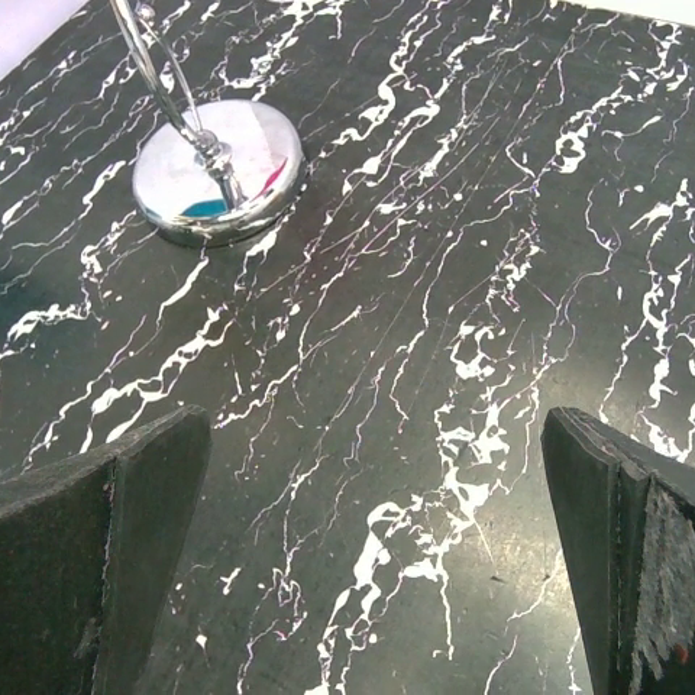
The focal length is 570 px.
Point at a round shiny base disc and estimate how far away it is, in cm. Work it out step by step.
Position in the image: (178, 196)
Edge pixels: (143, 212), (297, 135)
Span in pixels = √((297 - 143)² + (212 - 135)²) = 172 px
Physical span ≈ 13.7 cm
Distance from the camera = focal length · physical span / span in pixels = 570 · 13.7 / 172 = 45.4 cm
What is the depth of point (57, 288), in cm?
44.8
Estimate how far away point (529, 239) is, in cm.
41.7
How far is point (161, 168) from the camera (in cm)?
46.1
